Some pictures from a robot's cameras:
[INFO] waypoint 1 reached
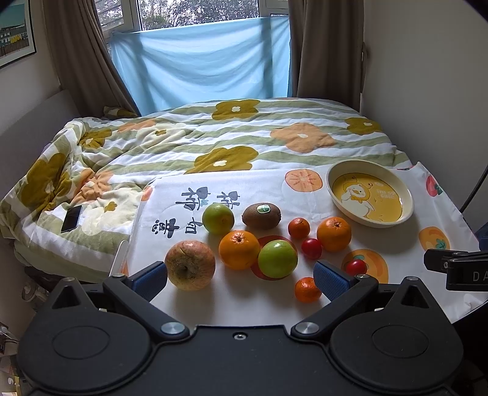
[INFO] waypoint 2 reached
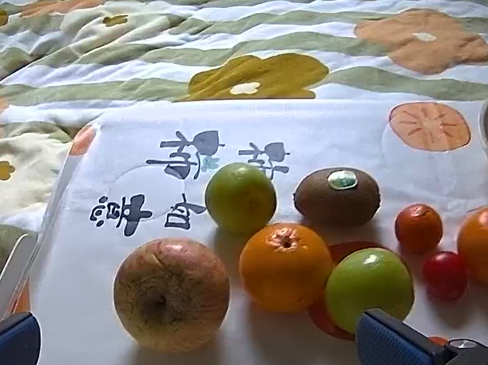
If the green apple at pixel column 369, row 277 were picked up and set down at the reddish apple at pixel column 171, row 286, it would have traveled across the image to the left.
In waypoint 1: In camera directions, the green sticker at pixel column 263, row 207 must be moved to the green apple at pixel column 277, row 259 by 1.2 cm right, 7.0 cm down and 7.4 cm back.
